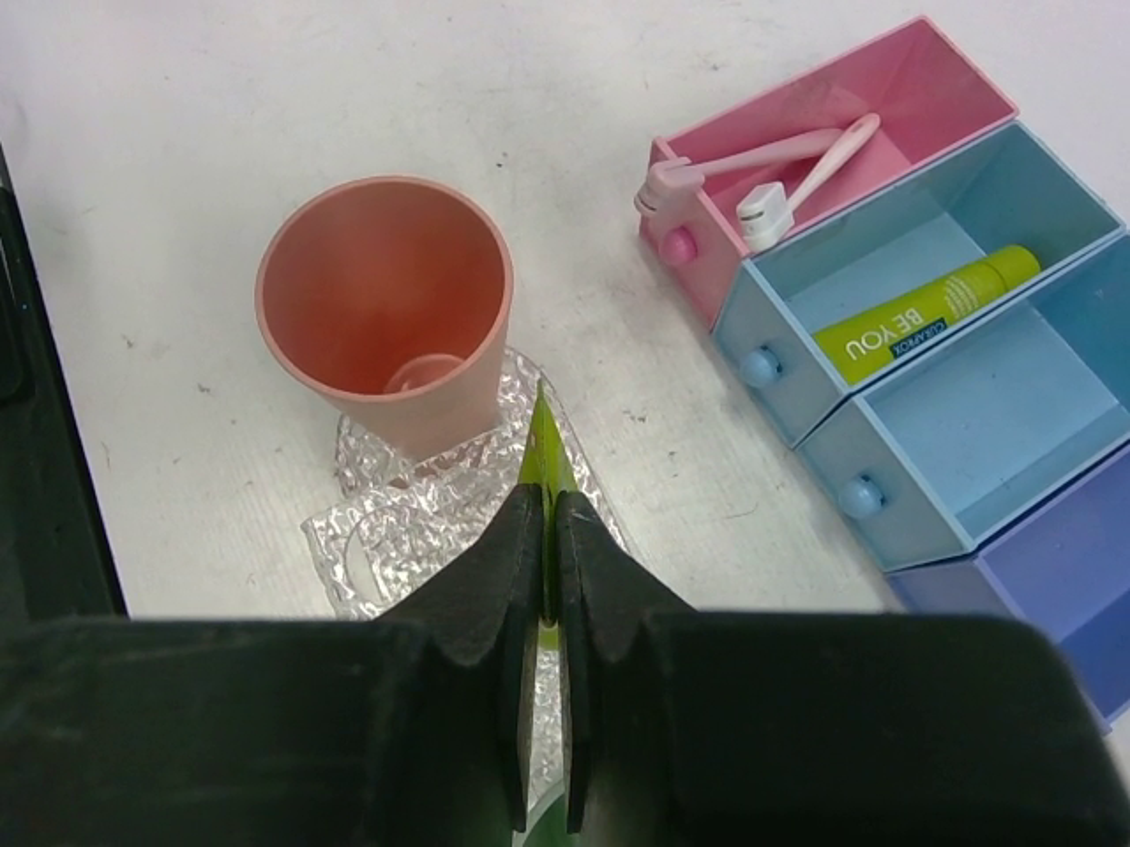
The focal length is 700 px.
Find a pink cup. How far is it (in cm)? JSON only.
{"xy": [385, 281], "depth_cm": 29.6}
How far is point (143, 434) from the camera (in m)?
0.36
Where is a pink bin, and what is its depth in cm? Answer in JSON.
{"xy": [908, 74], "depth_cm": 37.6}
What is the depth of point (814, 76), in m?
0.35
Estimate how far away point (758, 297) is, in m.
0.31
